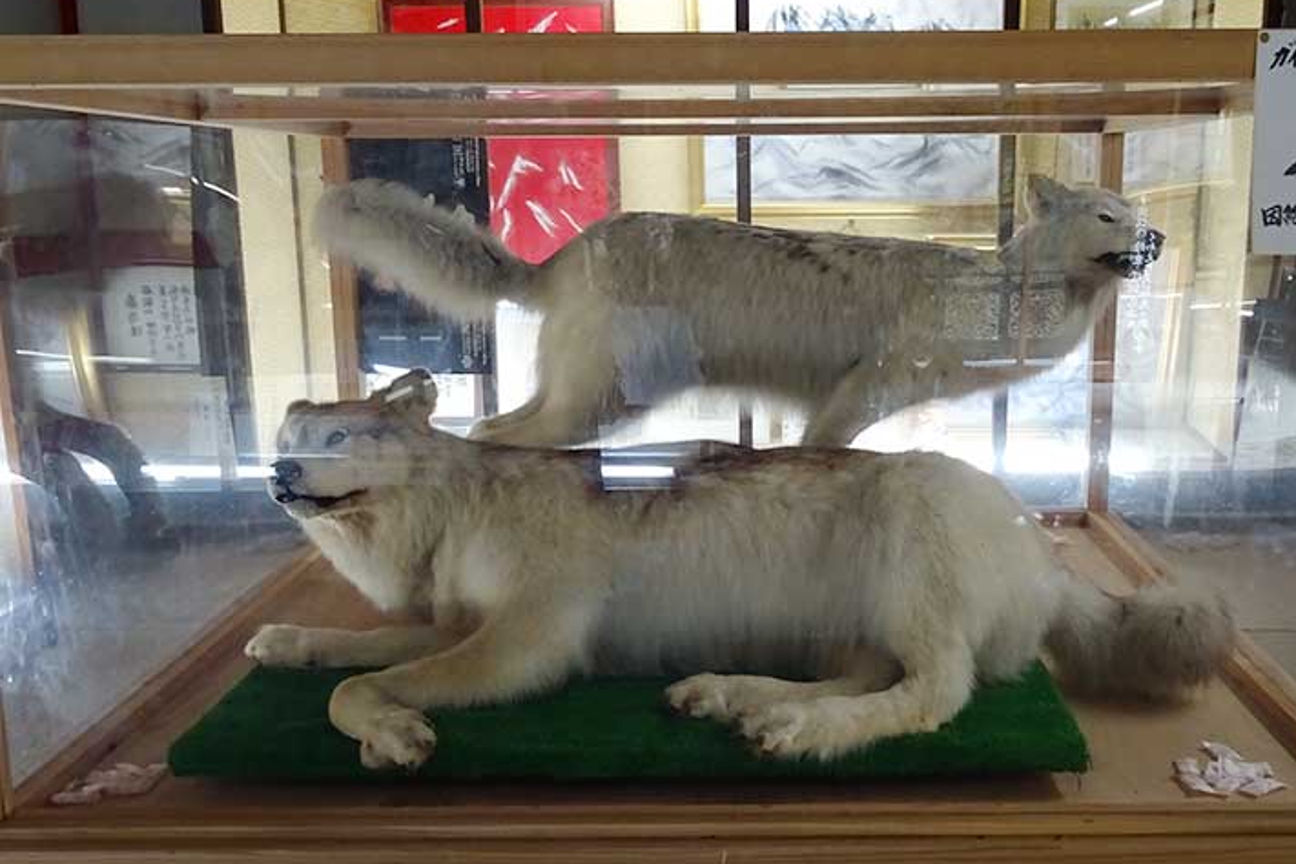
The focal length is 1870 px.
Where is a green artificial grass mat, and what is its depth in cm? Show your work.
Pixel: (600, 737)
Edge pixels: (185, 737), (1081, 737)
Apparent size = 1081 - 185 = 896 px
Physical size ≈ 120.8 cm
Distance from the camera = focal length * physical size / apparent size = 1870 * 120.8 / 896 = 252.1 cm
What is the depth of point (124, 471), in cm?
283.1
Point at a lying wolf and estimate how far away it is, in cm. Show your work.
Pixel: (691, 584)
Edge pixels: (276, 496), (1231, 635)
Apparent size = sqrt((1231 - 276)^2 + (635 - 496)^2) = 965 px
Physical size ≈ 134.7 cm
Distance from the camera = focal length * physical size / apparent size = 1870 * 134.7 / 965 = 261.0 cm
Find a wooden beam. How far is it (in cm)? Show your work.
Pixel: (711, 104)
Edge pixels: (46, 95), (1231, 95)
Apparent size = 1231 - 46 = 1185 px
Physical size ≈ 165.2 cm
Distance from the camera = focal length * physical size / apparent size = 1870 * 165.2 / 1185 = 260.7 cm
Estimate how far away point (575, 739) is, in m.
2.51
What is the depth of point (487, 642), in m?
2.57
